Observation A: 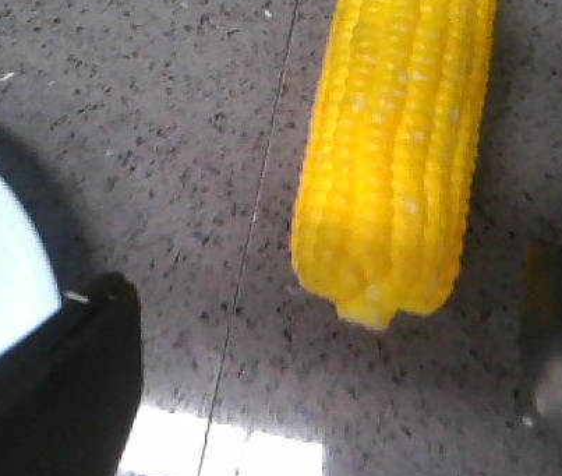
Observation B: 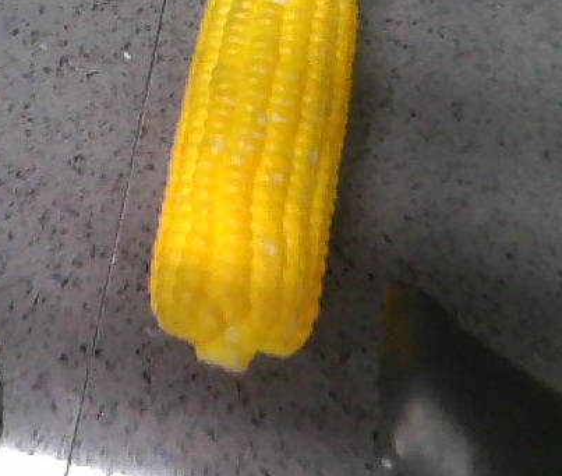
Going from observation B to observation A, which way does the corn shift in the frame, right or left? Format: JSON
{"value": "right"}
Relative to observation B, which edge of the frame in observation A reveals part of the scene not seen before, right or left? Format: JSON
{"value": "left"}
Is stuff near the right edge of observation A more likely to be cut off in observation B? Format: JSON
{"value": "no"}
